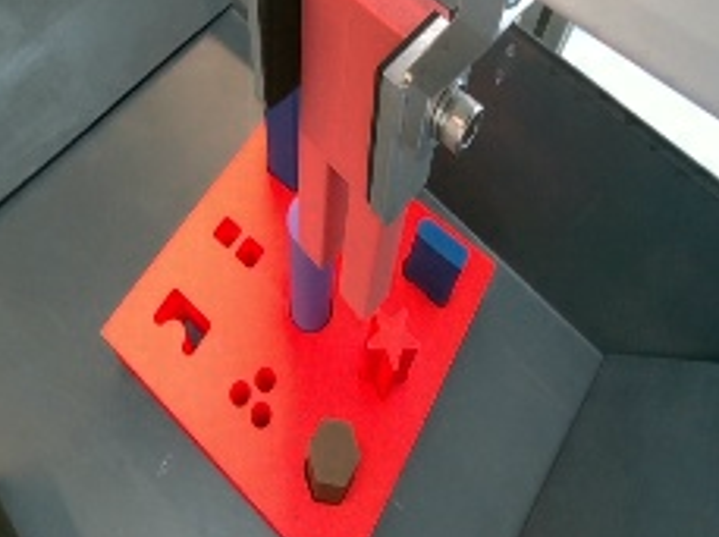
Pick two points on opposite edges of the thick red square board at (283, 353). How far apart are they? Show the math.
Real span ≈ 23.6 cm
Edge pixels: (140, 280), (422, 425)
Span in the image = √((422 − 140)² + (425 − 280)²) = 317 px
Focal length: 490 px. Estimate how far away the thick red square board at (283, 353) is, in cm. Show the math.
Depth = focal length × real span / span in the image = 490 × 23.6 / 317 = 36.5 cm
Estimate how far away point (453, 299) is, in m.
0.397
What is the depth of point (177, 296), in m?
0.403
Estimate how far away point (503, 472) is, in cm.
39.3
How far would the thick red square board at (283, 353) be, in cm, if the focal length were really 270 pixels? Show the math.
Depth = focal length × real span / span in the image = 270 × 23.6 / 317 = 20.1 cm
